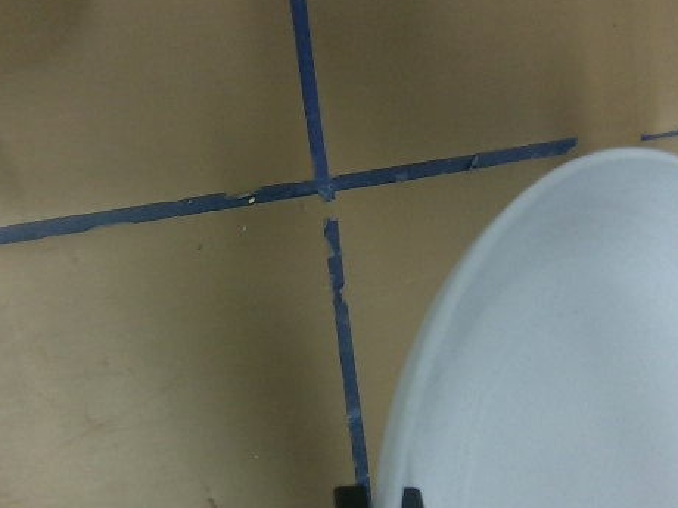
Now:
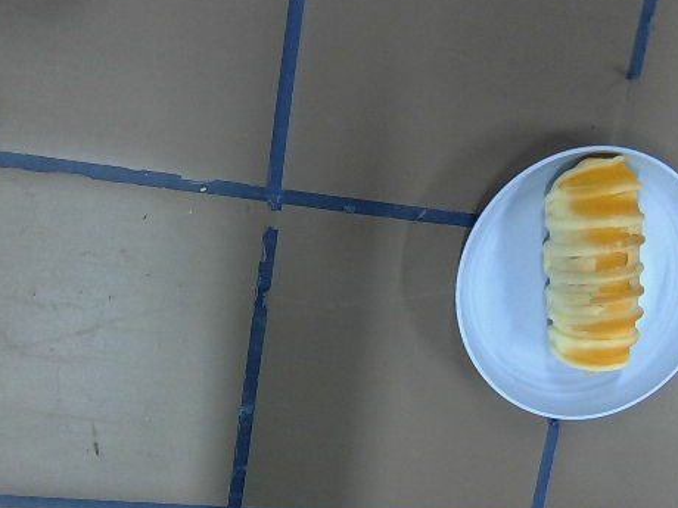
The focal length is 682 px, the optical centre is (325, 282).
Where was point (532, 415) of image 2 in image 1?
hidden
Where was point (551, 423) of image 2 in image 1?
hidden
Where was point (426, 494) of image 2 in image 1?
hidden
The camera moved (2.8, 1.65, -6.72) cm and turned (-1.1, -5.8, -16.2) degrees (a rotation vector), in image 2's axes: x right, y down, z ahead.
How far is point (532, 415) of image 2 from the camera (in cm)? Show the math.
In image 1: hidden, so can't triangulate
Estimated depth ≈ 53.2 cm
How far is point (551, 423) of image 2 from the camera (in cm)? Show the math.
In image 1: hidden, so can't triangulate
Estimated depth ≈ 53.6 cm
